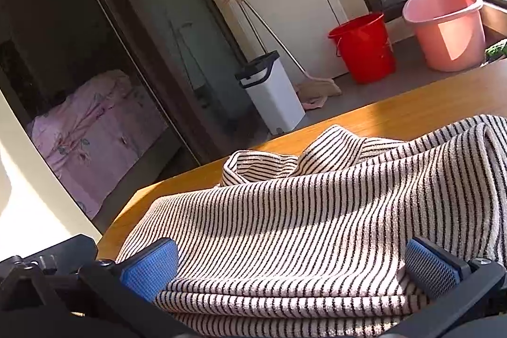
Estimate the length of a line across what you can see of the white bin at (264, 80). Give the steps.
Real span: about 22.3 cm
Edge pixels: (255, 105), (291, 83)
Span in pixels = sqrt((291 - 255)^2 + (105 - 83)^2) = 42 px
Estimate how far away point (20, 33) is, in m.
1.340
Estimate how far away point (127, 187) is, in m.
1.726
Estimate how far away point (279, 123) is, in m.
1.810
